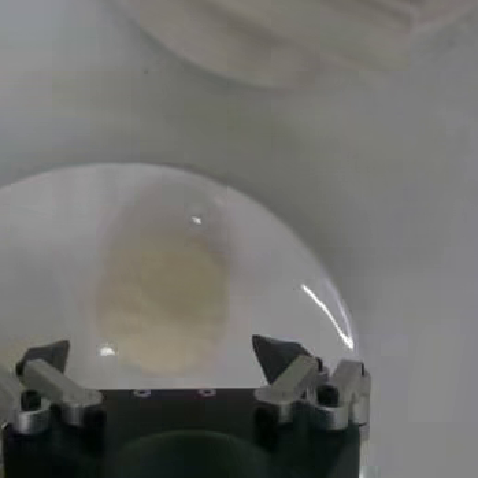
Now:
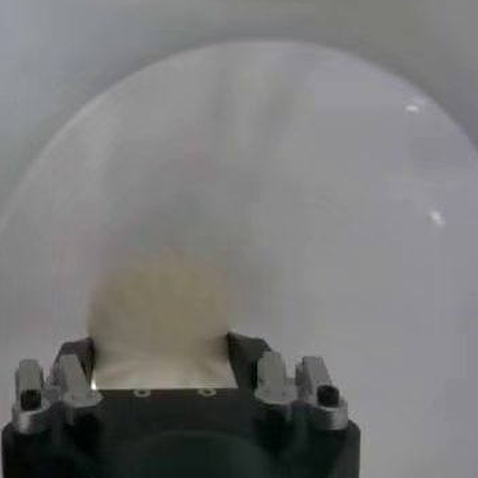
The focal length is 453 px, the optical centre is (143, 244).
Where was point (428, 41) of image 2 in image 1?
[292, 156]
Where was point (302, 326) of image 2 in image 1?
hidden
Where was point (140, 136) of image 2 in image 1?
[4, 245]
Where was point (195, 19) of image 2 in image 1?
[69, 132]
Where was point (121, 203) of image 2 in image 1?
out of view
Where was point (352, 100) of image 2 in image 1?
[210, 215]
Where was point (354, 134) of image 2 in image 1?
[212, 245]
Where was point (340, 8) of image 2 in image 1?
[210, 125]
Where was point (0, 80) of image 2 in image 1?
out of view
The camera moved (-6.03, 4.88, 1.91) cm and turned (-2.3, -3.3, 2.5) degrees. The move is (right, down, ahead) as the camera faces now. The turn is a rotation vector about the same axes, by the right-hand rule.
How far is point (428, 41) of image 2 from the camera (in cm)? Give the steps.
Match in image 1: (292, 156)
Lens distortion: small
Corrected for the turn = (292, 156) rotated by (2.3, 3.3, -2.5) degrees = (318, 128)
Parallax in x = 318 - 428 = -110 px
Pixels from centre = 318 - 143 = 175 px
Depth = (focal length * move right - pixels from centre * move ahead) / parallax = (453 * (-6.03) - 175 * 1.91) / (-110) = (-2731.59 - 334.25) / (-110) = -3065.84 / (-110) = 27.9 cm
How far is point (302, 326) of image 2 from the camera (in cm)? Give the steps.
Match in image 1: hidden, so can't triangulate
Depth ≈ 26.2 cm
